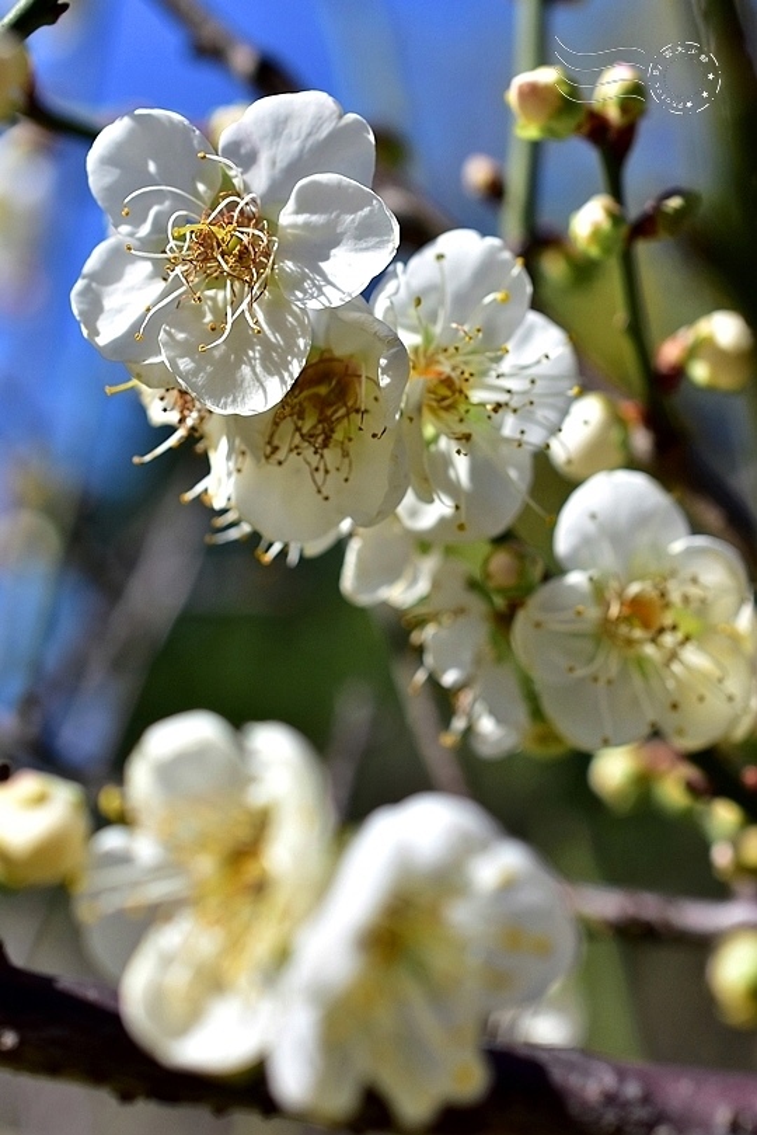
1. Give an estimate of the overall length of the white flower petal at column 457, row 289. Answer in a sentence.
At its longest, the white flower petal at column 457, row 289 measures roughly 0.4 in.
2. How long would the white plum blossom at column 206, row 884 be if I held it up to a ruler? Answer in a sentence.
In real life, the white plum blossom at column 206, row 884 is about 1.1 in long.
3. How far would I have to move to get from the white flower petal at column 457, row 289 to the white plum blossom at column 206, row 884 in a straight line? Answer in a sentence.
In the real scene, the white flower petal at column 457, row 289 and the white plum blossom at column 206, row 884 are separated by 2.2 in, point to point.
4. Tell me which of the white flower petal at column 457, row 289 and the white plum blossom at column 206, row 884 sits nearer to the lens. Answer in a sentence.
Depth-wise, of the white flower petal at column 457, row 289 and the white plum blossom at column 206, row 884, the nearer is the white flower petal.
